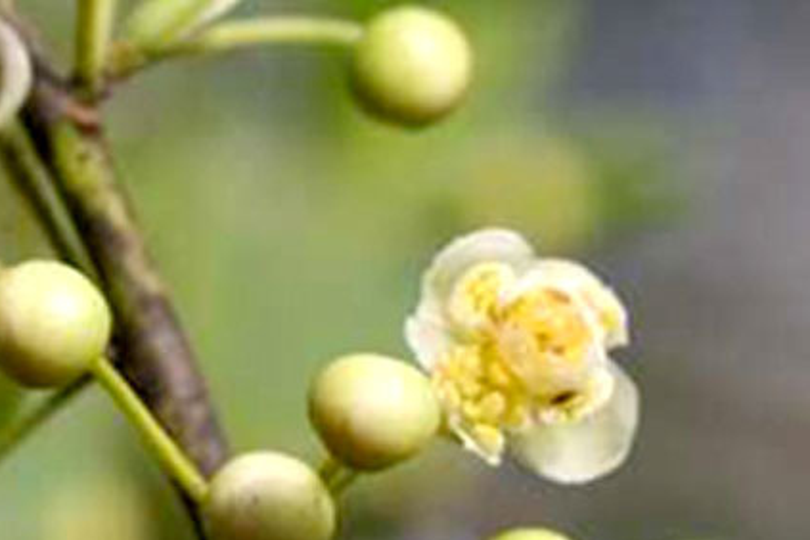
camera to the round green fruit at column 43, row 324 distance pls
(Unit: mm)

266 mm

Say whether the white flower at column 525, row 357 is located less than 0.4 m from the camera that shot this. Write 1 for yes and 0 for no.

1

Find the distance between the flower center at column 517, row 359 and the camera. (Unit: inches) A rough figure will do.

11 in

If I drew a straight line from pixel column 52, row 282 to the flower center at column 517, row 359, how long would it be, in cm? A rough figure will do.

3 cm

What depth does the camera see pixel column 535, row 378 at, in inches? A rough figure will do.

11 in

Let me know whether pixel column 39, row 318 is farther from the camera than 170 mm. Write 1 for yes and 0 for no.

1

